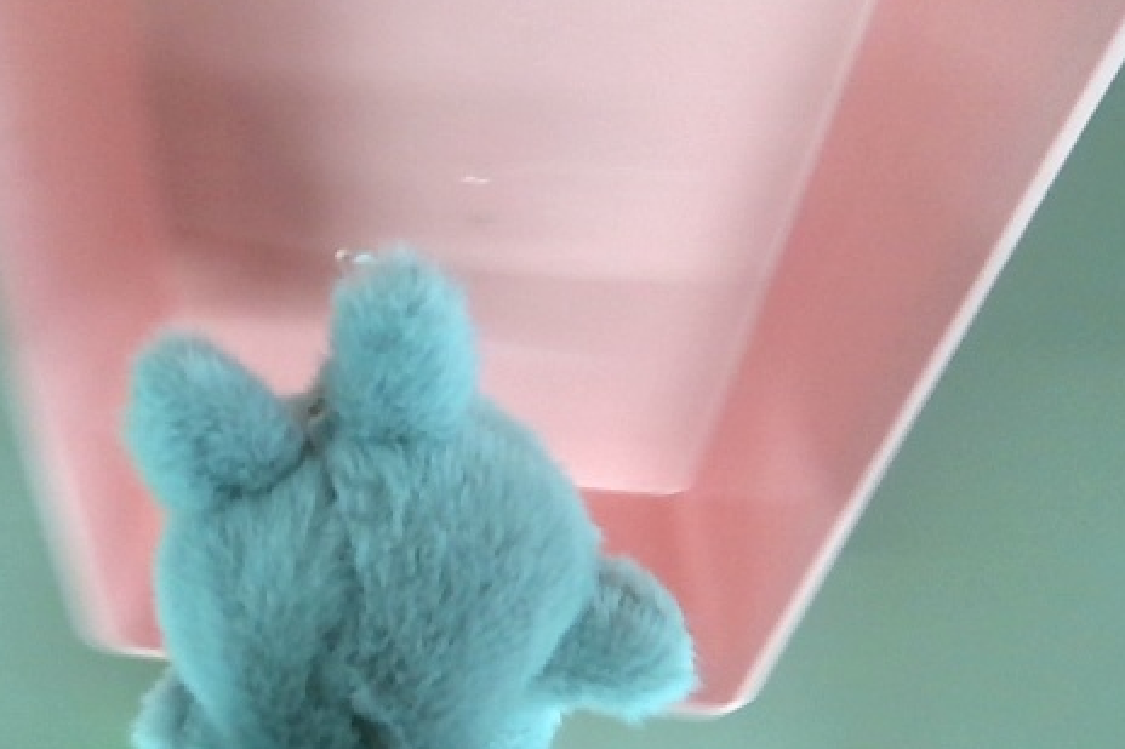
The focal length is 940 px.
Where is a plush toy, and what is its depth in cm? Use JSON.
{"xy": [393, 599], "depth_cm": 12.0}
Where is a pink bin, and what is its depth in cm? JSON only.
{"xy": [726, 90], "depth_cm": 29.0}
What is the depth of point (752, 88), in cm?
29.0
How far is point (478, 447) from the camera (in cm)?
13.5
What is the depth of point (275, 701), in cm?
11.7
